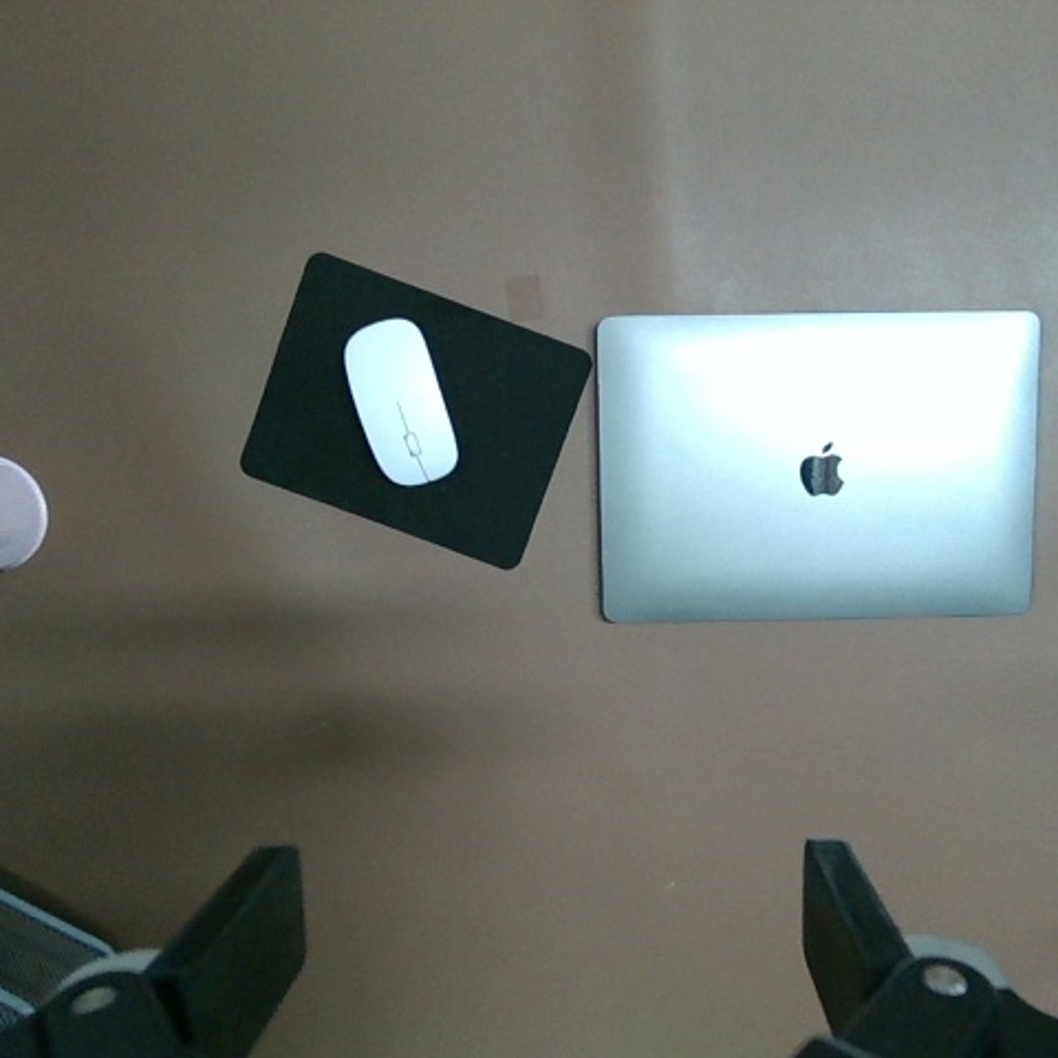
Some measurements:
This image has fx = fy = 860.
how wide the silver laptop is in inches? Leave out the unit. 8.2
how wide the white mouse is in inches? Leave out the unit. 2.2
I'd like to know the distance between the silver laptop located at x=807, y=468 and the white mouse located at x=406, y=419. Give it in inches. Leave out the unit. 10.8
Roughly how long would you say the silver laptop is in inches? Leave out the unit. 11.9
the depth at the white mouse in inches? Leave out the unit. 22.5
